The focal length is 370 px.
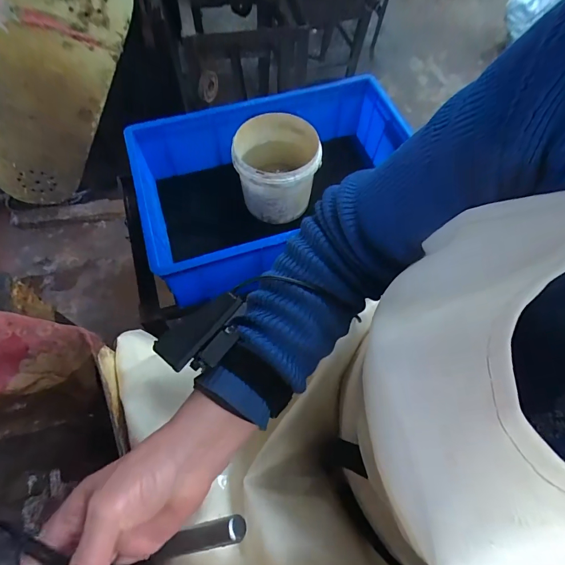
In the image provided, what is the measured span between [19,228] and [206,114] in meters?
1.133

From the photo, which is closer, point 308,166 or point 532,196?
point 532,196

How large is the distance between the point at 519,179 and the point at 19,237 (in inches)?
70.34

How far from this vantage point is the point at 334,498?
38.7 centimetres

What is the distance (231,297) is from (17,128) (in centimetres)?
118.4

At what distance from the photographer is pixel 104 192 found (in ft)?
5.642

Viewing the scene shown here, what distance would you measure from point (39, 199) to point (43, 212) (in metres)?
0.157

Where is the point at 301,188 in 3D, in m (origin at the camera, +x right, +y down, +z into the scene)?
(0.034, -0.170, 0.672)

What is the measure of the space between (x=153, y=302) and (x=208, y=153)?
367 mm

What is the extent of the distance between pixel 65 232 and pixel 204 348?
1505mm

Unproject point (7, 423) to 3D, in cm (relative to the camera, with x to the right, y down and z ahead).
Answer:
(-36.1, 18.5, 48.7)

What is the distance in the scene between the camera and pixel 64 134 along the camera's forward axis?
113.3 centimetres

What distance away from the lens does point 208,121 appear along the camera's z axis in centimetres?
77.3

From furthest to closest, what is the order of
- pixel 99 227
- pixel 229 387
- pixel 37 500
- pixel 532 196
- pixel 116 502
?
pixel 99 227
pixel 37 500
pixel 229 387
pixel 116 502
pixel 532 196

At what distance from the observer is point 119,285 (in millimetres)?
1396

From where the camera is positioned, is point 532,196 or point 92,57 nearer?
point 532,196

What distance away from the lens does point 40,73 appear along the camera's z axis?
3.165 feet

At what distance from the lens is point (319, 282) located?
0.302m

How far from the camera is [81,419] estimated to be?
54.1 centimetres

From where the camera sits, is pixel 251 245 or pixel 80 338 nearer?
pixel 80 338

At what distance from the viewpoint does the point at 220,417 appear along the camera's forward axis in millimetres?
264

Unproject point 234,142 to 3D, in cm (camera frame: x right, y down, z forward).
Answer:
(-9.0, -26.5, 70.2)

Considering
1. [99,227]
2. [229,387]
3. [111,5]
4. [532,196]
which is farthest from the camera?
[99,227]
